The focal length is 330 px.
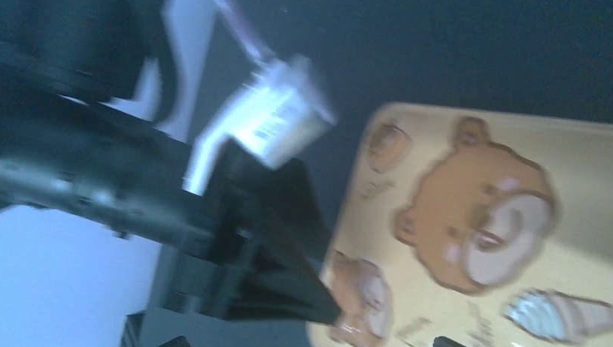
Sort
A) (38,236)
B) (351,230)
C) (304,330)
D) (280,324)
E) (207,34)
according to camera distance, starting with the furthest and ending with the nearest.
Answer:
(207,34), (38,236), (280,324), (304,330), (351,230)

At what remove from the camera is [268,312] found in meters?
0.17

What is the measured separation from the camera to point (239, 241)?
143 mm

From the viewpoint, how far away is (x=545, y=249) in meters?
0.14

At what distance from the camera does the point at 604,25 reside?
14.1 cm

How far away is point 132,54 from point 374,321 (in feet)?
0.66

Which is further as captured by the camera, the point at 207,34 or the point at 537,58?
the point at 207,34

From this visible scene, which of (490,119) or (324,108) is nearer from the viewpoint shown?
(324,108)

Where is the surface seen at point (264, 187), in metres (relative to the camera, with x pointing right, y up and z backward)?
(-0.022, -0.007, -0.176)

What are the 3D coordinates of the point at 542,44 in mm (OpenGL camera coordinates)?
(117, 64, -158)

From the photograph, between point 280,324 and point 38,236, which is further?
point 38,236

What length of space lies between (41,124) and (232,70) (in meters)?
0.30

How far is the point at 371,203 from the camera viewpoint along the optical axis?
0.22 meters

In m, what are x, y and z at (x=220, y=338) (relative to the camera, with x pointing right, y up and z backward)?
(-0.088, -0.172, -0.335)

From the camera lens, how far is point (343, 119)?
0.25m

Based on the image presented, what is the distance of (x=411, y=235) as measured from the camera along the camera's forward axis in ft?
0.64

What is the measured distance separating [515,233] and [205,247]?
0.476 feet

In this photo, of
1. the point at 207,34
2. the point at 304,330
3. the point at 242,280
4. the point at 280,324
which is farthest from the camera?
the point at 207,34

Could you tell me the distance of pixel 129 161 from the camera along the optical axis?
13.9 cm

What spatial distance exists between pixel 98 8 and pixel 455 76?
7.17 inches

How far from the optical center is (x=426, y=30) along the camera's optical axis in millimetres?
208

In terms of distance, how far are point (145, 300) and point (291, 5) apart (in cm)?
56.5

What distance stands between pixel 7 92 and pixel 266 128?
0.373 feet
